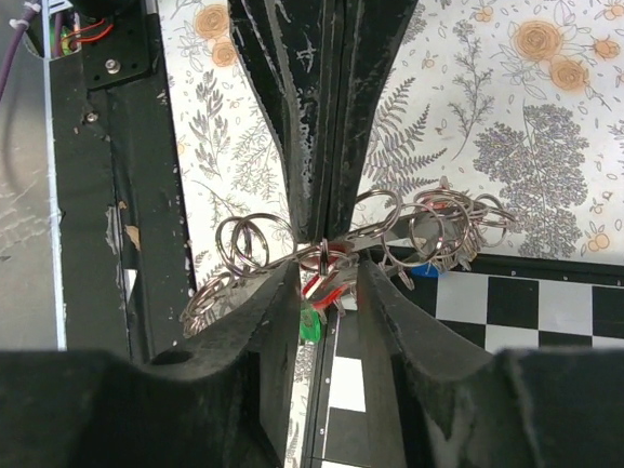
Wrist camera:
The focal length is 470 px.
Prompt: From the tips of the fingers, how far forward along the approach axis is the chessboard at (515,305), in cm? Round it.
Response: Roughly 8 cm

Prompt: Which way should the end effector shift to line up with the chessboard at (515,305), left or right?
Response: Right

